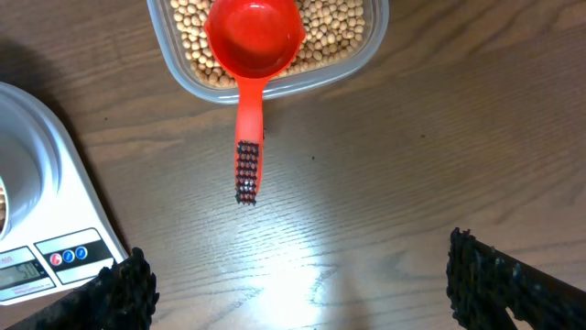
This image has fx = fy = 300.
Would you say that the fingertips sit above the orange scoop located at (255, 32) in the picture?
No
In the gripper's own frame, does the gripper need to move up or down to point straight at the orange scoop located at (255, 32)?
Up
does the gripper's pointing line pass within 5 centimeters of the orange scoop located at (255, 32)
No
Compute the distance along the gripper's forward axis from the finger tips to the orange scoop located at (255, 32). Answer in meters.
0.162 meters
